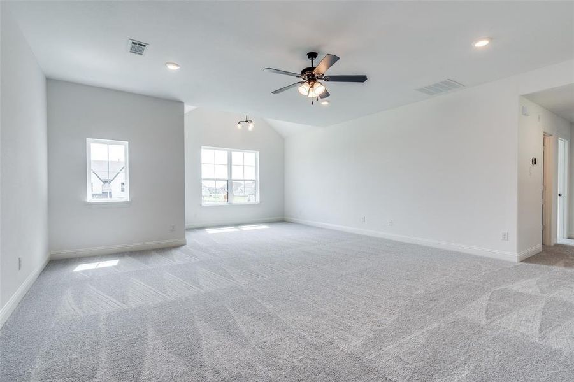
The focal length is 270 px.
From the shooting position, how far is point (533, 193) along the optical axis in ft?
14.8

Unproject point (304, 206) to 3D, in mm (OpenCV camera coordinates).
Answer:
(542, 474, 8344)

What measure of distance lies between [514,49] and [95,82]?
584 centimetres

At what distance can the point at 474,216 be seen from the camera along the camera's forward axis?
452 cm

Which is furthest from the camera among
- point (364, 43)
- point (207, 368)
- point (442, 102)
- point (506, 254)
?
point (442, 102)

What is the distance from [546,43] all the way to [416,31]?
1641mm

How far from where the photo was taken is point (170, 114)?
520 centimetres

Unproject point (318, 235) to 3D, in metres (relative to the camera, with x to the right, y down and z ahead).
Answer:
(0.73, 1.04, 6.43)

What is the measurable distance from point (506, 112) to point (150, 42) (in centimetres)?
499

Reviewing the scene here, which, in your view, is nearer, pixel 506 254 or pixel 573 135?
pixel 506 254

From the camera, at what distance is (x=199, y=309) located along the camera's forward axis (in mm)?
2547

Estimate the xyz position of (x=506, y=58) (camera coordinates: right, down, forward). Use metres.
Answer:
(2.81, -1.69, 3.52)

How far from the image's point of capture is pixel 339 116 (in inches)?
253

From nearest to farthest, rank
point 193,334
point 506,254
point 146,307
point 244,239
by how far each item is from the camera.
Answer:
point 193,334 → point 146,307 → point 506,254 → point 244,239

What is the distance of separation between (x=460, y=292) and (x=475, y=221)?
2.10m

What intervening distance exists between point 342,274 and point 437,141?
318 cm

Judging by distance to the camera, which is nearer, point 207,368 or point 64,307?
point 207,368

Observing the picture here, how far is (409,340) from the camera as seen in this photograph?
2012mm

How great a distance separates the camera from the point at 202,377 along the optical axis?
1.62 m

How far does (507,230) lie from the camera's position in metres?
4.16

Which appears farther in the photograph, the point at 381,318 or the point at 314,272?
the point at 314,272

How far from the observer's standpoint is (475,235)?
4504mm

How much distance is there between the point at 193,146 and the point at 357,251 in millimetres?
5193
